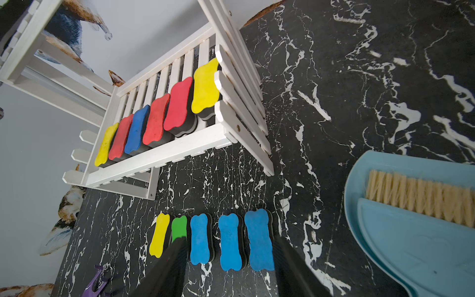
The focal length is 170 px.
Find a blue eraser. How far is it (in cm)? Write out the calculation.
Pixel: (256, 219)
Edges: (249, 241), (270, 239)
Size in pixels = √((270 − 249)² + (241 − 239)²) = 21 px
Real size ≈ 3.0 cm
Depth = focal length × real size / size in pixels = 170 × 3.0 / 21 = 24.3 cm
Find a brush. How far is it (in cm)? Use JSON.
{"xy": [404, 195], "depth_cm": 18.0}
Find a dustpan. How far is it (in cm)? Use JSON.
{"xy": [403, 238], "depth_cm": 16.7}
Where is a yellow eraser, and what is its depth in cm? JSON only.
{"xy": [206, 93], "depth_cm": 18.8}
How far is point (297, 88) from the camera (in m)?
0.307
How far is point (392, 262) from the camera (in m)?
0.166
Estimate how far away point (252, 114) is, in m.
0.253
